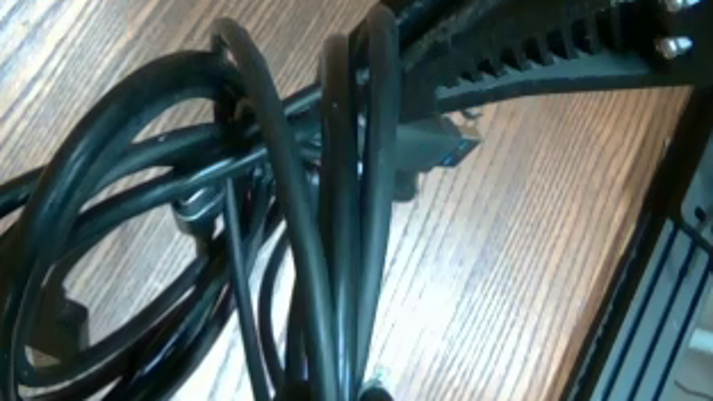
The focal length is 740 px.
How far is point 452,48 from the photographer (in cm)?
14.1

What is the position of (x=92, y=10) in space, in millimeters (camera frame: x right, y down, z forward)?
(-100, -72, 276)

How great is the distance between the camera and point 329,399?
0.292 feet

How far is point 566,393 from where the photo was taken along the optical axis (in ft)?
1.381

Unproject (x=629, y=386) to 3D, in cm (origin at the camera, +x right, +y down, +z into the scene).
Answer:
(15.3, 10.3, 42.1)

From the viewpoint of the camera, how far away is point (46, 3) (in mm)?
268

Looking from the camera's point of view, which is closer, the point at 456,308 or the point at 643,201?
the point at 456,308

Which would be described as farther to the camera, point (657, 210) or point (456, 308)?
point (657, 210)

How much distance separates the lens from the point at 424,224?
0.363 metres

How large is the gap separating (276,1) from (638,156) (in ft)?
0.799

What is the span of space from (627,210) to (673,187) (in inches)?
1.14

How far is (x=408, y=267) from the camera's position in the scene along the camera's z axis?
14.21 inches

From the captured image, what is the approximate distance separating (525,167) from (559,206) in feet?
0.110

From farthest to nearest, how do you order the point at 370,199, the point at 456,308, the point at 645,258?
the point at 645,258 → the point at 456,308 → the point at 370,199

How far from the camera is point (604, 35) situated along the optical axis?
5.54 inches

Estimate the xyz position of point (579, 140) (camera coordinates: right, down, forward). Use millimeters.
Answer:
(124, -34, 411)

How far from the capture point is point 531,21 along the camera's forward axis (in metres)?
0.132

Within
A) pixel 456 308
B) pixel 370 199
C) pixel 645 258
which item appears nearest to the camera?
pixel 370 199

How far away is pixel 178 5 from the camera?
293mm

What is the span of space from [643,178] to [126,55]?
0.306 meters

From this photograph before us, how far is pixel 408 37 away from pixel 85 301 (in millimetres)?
196

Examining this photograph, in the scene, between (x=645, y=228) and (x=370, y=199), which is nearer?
(x=370, y=199)
